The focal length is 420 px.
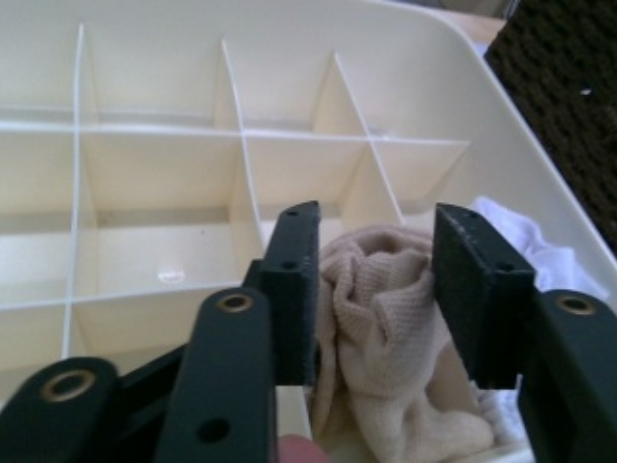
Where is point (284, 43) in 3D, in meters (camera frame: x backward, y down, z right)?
(-0.206, -0.092, -0.012)

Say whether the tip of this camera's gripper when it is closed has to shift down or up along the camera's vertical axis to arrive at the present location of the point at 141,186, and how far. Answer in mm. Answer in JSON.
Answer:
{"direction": "up", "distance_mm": 21}

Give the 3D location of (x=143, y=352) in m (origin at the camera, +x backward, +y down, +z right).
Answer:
(-0.153, 0.043, -0.058)

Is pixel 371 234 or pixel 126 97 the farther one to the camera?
pixel 126 97

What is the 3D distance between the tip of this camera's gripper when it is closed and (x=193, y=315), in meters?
0.069

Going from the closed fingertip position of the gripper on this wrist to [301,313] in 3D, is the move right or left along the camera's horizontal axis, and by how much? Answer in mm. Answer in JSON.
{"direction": "left", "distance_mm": 18}

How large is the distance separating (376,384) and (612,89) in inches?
8.31

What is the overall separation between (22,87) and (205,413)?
0.202 metres

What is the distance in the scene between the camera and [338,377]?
117 mm

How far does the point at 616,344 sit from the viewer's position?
5.9cm

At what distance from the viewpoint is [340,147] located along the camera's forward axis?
0.601ft

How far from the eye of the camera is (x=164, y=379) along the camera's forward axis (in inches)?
2.71

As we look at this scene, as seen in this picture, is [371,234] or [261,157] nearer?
[371,234]

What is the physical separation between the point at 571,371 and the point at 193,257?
6.09 inches

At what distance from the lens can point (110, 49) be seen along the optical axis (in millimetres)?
189

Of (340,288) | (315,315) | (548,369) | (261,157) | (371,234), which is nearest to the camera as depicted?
(548,369)

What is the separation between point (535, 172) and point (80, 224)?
0.567 feet

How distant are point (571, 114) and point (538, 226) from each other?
0.357 ft

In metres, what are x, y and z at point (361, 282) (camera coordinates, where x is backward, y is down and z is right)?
(-0.114, 0.014, 0.015)

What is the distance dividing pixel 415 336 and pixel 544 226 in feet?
0.332

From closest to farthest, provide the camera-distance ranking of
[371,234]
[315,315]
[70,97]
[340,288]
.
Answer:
[315,315]
[340,288]
[371,234]
[70,97]

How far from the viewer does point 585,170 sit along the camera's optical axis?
0.755ft

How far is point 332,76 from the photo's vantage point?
0.219m

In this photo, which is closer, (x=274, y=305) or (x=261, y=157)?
(x=274, y=305)

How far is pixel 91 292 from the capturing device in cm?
15.2

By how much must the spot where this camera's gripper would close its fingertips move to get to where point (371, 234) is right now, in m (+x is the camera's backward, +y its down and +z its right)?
(-0.025, -0.001, 0.004)

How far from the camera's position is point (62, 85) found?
0.196 meters
